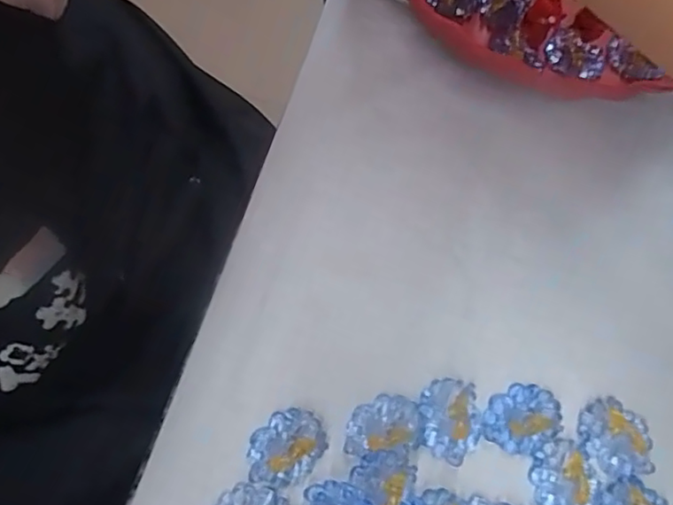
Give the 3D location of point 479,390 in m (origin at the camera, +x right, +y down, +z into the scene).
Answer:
(0.070, 0.067, 0.279)

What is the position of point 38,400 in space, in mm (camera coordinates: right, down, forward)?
(-176, 88, 354)

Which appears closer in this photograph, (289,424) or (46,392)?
(289,424)

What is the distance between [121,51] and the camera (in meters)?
0.38

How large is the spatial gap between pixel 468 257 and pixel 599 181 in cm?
8.8

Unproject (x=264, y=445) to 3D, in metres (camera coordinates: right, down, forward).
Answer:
(-0.034, 0.090, 0.274)

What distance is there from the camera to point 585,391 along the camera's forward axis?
27.6 cm

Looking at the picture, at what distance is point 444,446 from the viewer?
0.893 ft

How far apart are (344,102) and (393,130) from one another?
3.2cm

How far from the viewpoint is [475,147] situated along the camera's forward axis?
321 millimetres

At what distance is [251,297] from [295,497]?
97 millimetres

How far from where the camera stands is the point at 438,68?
0.33 meters

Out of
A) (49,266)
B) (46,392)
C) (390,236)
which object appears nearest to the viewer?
(49,266)

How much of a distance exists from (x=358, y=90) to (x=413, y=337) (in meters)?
0.14

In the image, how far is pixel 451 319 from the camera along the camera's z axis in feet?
0.95

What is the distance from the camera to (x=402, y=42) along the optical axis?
336 millimetres

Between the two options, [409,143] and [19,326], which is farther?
[409,143]

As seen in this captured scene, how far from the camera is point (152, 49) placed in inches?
16.00

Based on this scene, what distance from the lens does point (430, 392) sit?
278 mm

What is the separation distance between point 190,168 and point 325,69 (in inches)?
4.52

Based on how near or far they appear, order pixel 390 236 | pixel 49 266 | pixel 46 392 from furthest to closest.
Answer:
pixel 46 392 → pixel 390 236 → pixel 49 266

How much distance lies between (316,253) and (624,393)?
0.550ft

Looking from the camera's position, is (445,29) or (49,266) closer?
(49,266)
